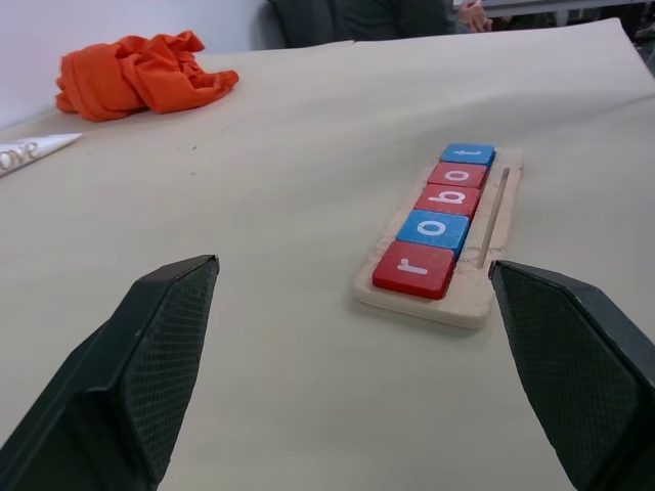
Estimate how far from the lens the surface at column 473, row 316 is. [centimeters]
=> Around 15.1 cm.
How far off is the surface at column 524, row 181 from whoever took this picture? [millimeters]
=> I'd estimate 236 mm.
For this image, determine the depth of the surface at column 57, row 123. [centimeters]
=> Roughly 53.3 cm.
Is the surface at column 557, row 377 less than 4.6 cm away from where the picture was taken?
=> no
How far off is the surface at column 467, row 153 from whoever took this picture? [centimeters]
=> Maybe 25.8 cm.
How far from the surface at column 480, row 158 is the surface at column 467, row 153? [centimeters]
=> It's about 1.0 cm.
